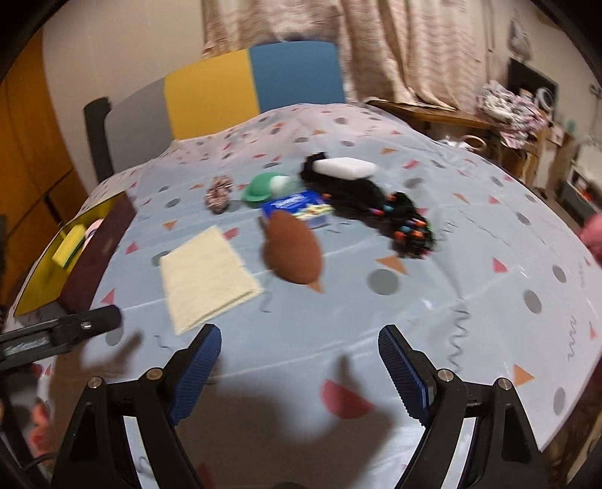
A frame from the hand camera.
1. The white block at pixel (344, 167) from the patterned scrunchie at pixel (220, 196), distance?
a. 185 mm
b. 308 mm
a
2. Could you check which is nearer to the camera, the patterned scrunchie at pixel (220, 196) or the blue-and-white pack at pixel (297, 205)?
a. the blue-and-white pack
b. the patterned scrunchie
a
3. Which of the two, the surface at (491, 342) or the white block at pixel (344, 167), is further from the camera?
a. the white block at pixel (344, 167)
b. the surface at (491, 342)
a
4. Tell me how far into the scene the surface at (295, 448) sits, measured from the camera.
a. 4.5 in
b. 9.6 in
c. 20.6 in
a
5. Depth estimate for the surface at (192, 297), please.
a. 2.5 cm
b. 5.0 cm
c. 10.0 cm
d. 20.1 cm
d
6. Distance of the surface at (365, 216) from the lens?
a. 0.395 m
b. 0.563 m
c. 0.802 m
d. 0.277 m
d
